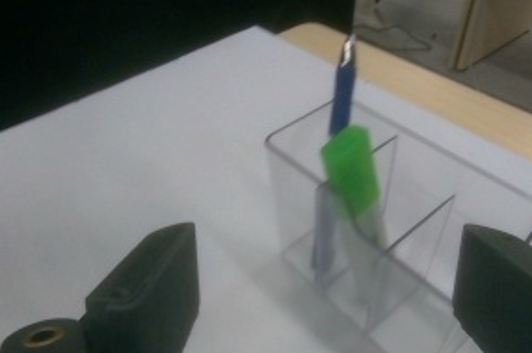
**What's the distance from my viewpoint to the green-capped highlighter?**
The camera is 17.5 cm from the green-capped highlighter.

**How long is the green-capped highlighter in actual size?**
Somewhere around 8.0 cm.

